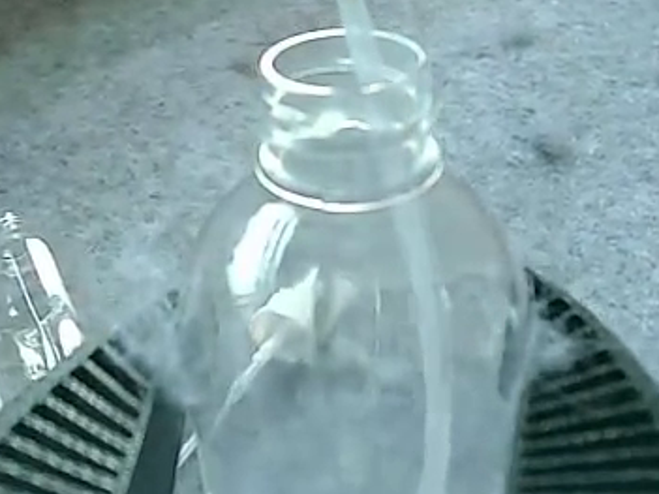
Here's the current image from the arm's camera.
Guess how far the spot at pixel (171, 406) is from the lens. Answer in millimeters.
115 mm
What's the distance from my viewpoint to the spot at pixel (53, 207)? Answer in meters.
0.337 m
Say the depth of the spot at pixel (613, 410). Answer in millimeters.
100 mm
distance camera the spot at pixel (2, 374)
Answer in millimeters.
270 mm
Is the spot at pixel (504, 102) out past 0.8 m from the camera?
No
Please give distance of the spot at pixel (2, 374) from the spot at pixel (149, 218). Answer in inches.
3.5 in
